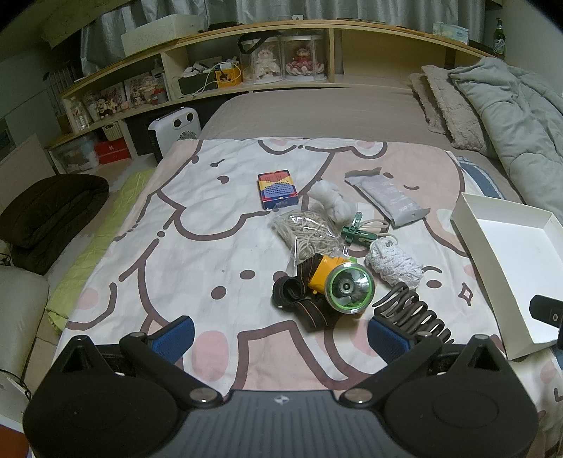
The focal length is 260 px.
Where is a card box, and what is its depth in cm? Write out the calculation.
Location: (278, 188)
Edge pixels: (260, 192), (294, 186)
Span in the image = √((294 − 260)² + (192 − 186)²) = 35 px
Real span ≈ 5.9 cm
Distance from the camera = focal length × real span ÷ span in the image = 260 × 5.9 ÷ 35 = 43.8 cm
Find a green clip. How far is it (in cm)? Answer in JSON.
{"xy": [357, 232], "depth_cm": 35.7}
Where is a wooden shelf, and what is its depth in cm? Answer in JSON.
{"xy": [252, 87], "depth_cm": 92.6}
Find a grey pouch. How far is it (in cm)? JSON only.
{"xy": [390, 197], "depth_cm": 40.9}
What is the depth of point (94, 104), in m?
0.990
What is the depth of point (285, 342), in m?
0.276
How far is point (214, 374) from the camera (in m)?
0.252
